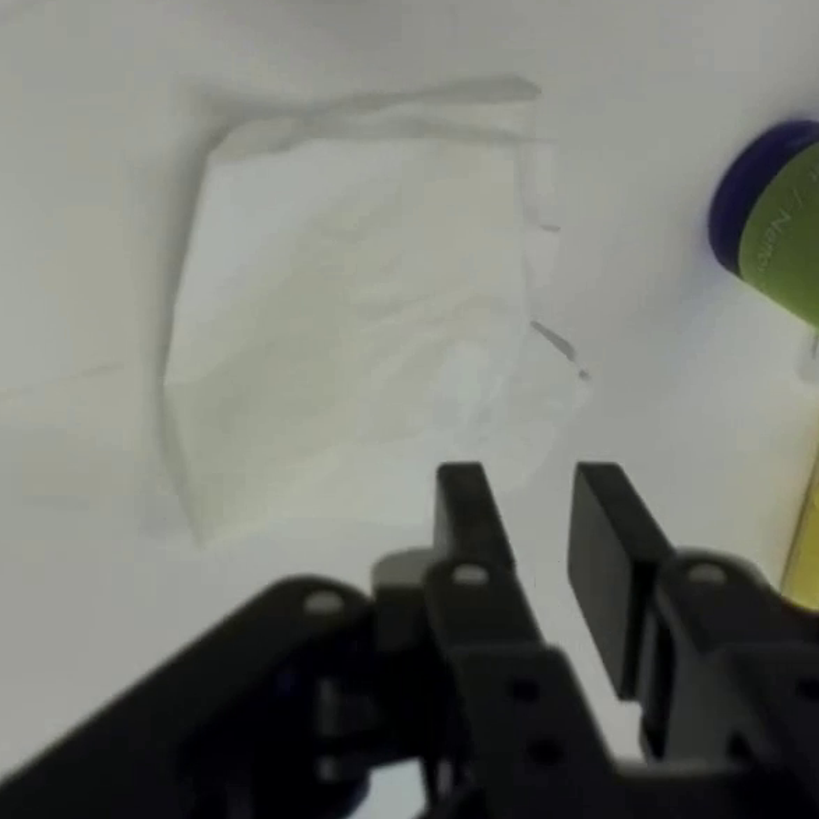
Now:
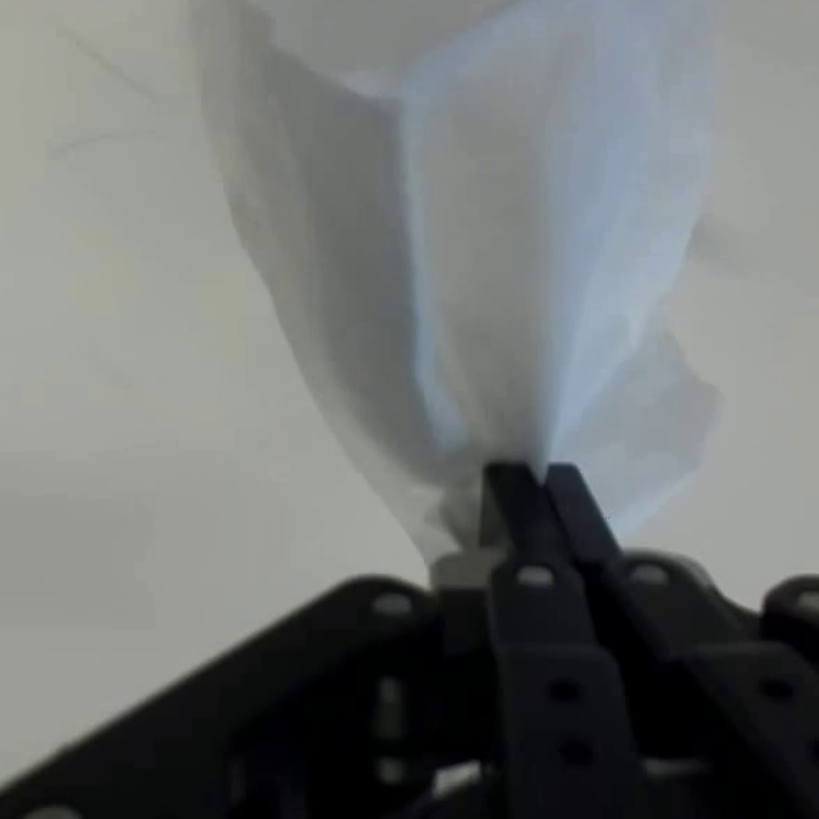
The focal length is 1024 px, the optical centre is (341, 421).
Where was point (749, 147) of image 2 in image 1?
[418, 342]
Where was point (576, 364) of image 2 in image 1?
hidden
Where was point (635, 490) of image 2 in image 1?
hidden
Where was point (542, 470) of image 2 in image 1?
moved
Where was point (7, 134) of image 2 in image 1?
out of view
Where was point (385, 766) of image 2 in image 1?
on the gripper
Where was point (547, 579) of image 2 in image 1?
on the gripper
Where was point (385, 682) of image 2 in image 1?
on the gripper
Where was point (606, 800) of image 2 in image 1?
on the gripper
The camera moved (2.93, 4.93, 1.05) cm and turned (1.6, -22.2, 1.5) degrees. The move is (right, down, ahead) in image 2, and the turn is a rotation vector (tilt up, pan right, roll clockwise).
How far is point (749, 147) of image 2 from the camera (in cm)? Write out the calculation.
In image 1: (418, 342)
Lens distortion: small
With the camera's turn undone = (418, 342) rotated by (-1.6, 22.2, -1.5) degrees = (849, 356)
Shift in y = 356 - 147 = 209 px
Pixels from centre = 356 - 421 = -65 px
Depth = (focal length * move down - pixels from centre * move ahead) / shift = (1024 * 4.93 - (-65) * 1.05) / 209 = (5048.32 - (-68.25)) / 209 = 5116.57 / 209 = 24.5 cm
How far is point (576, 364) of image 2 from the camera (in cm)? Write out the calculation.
In image 1: hidden, so can't triangulate
Depth ≈ 16.5 cm
